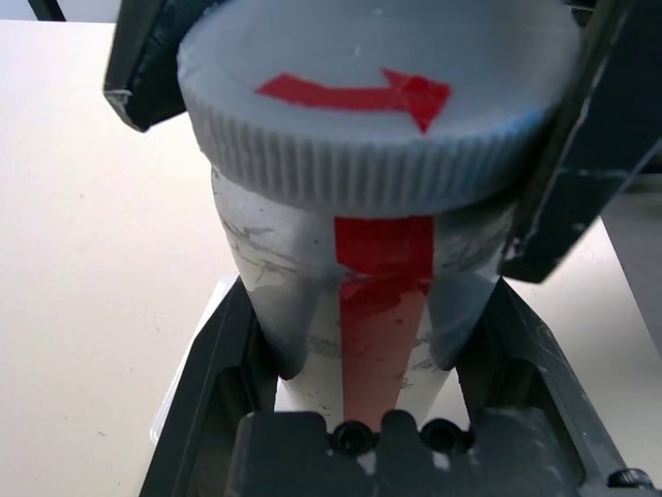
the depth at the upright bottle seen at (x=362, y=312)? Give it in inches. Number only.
2.6
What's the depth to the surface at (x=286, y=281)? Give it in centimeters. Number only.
6.6
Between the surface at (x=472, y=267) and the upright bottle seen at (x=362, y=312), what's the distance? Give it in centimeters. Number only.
1.9
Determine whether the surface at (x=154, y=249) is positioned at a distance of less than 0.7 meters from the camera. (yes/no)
yes
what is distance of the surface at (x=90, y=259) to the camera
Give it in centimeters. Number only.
30.3
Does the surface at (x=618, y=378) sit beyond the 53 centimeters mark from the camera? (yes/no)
no
